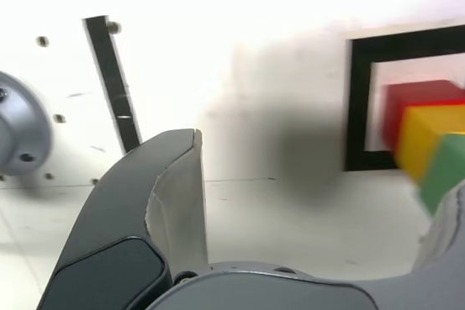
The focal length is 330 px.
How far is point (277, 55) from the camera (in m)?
0.239
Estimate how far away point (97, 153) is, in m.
0.308
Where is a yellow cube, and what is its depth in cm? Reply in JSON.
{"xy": [425, 124], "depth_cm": 18.2}
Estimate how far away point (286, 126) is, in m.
0.264
